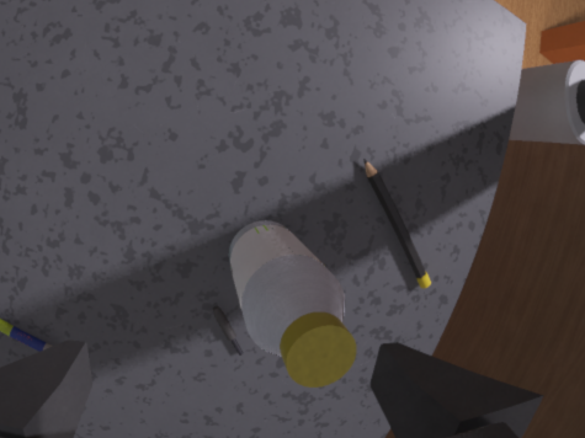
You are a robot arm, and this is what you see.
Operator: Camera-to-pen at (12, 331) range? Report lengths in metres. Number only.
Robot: 0.241
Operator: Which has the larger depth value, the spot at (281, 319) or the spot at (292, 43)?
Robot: spot at (292, 43)
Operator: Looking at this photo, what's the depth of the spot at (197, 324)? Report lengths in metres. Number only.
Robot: 0.285
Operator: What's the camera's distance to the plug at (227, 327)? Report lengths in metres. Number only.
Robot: 0.283
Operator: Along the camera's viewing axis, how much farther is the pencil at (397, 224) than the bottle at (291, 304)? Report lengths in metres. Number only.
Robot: 0.131
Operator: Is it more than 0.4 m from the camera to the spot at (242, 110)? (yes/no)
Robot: No
